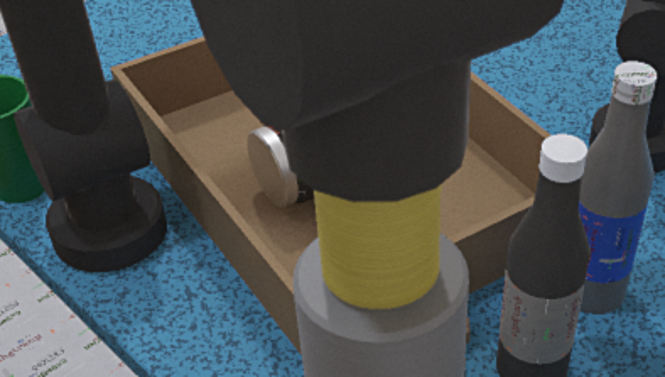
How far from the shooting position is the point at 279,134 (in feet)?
2.971

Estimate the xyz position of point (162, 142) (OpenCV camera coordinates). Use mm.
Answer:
(-160, -43, 943)

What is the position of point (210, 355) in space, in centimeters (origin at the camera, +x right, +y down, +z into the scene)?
(-10.2, 14.1, 81.8)

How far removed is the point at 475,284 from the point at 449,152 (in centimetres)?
56.2

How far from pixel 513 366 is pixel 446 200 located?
0.233 meters

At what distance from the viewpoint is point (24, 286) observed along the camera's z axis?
2.120 metres

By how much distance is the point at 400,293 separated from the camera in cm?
34.3

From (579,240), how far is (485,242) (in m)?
0.155

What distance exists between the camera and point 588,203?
2.490 ft

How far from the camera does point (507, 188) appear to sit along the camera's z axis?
0.955 m

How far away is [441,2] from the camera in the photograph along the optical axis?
0.833 ft

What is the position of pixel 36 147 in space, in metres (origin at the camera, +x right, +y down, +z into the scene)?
(-0.238, -0.032, 0.810)

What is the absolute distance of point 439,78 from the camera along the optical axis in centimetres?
28.2

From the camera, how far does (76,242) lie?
0.880 metres

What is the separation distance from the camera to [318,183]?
0.307 metres
